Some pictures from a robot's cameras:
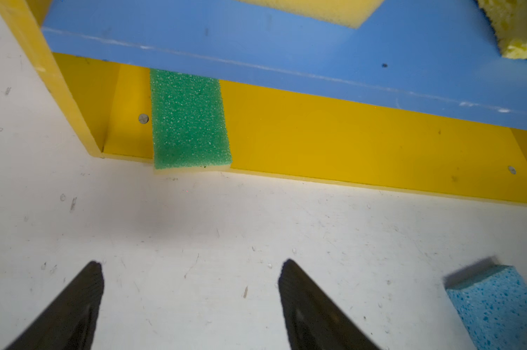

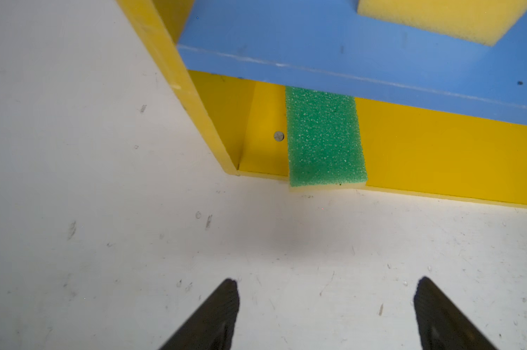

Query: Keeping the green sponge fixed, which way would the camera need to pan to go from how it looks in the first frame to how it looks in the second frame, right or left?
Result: left
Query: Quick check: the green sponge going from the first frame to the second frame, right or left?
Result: right
